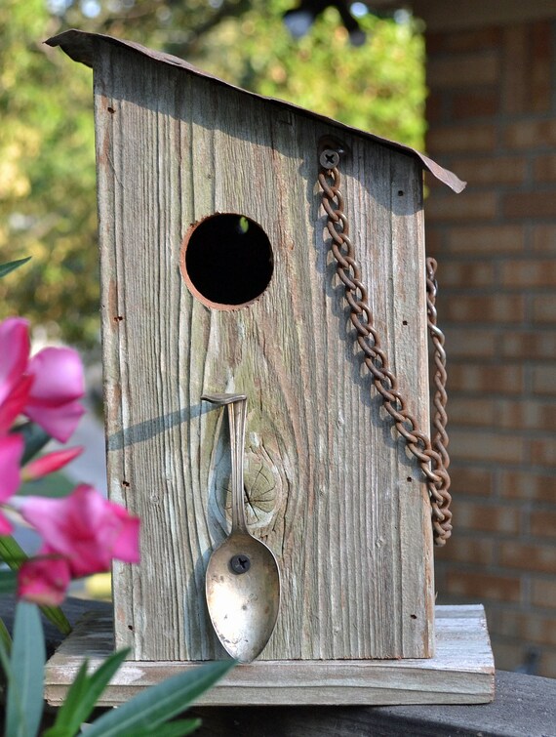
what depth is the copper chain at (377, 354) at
610 millimetres
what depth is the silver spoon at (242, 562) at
622 millimetres
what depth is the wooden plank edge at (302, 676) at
616 millimetres
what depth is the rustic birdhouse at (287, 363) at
616 millimetres
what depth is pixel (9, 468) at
408 millimetres
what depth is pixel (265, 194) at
611 millimetres
